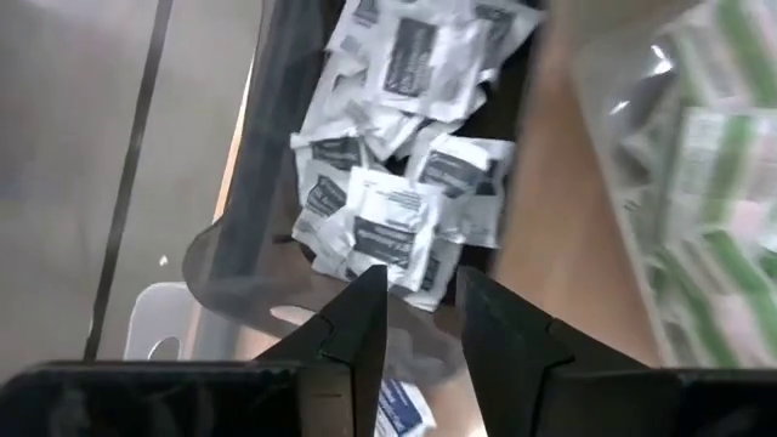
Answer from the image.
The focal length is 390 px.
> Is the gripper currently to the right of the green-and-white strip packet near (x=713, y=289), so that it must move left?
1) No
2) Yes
1)
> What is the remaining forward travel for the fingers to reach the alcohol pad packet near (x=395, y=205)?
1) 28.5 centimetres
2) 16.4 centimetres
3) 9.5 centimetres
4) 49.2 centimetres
3)
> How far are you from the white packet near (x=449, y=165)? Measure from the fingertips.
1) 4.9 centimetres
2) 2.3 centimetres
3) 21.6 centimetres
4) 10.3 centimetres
4)
